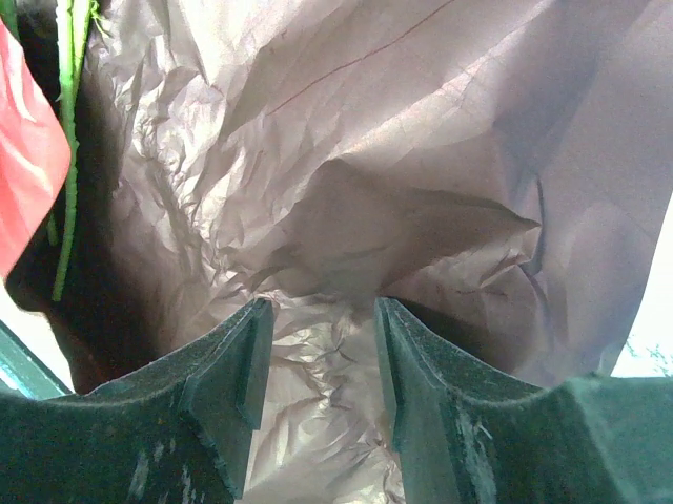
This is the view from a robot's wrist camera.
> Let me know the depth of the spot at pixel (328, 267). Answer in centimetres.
about 14.8 centimetres
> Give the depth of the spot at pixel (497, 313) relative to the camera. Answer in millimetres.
about 126 millimetres
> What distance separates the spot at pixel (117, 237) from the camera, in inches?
about 8.0 inches
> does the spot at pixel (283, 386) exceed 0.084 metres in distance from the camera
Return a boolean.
true
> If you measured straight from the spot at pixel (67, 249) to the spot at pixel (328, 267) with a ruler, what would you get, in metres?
about 0.156 metres
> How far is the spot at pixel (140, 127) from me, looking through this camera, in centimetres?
about 16.7 centimetres
